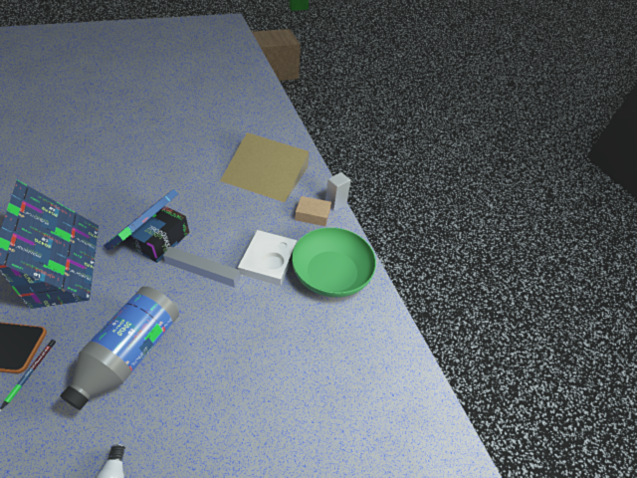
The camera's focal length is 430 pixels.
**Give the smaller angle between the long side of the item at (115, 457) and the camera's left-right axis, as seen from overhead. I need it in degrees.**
Approximately 88 degrees.

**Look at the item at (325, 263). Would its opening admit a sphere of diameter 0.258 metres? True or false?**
False.

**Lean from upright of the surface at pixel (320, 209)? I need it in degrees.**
Approximately 90 degrees.

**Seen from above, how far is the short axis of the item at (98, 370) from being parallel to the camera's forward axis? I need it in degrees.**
Approximately 64 degrees.

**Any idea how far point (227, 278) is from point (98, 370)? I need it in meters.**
Approximately 0.220 metres.

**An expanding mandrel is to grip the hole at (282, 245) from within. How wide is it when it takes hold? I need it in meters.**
Approximately 0.016 metres.

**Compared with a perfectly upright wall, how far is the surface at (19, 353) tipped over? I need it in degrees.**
Approximately 90 degrees.

